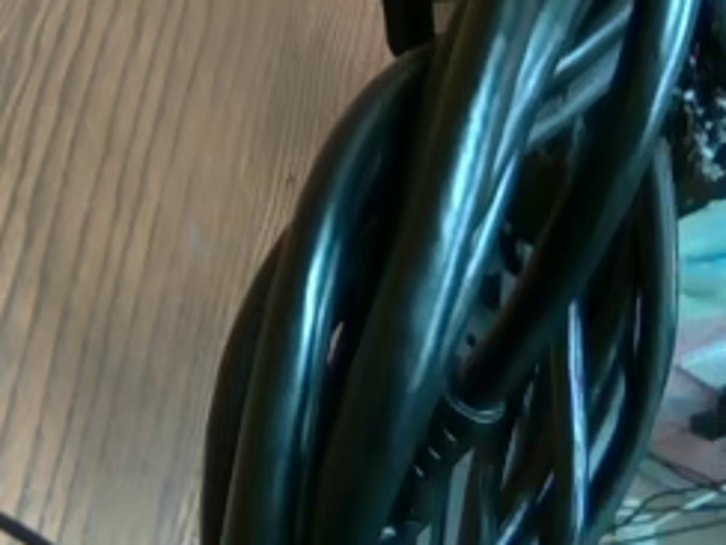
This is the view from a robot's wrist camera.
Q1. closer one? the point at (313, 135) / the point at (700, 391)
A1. The point at (313, 135)

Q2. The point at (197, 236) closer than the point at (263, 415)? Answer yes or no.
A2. No

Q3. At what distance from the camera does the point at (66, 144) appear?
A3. 0.352 meters

